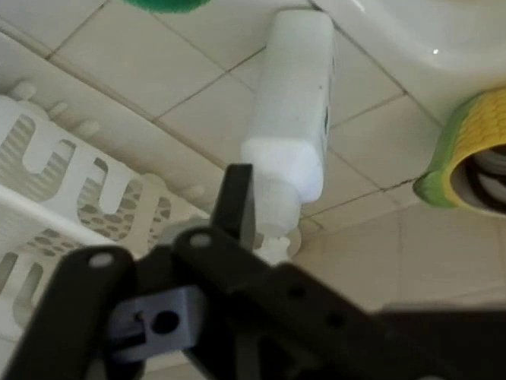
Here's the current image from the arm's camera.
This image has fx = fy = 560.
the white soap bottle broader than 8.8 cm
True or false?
False
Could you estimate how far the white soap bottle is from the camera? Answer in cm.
33.3 cm or so.
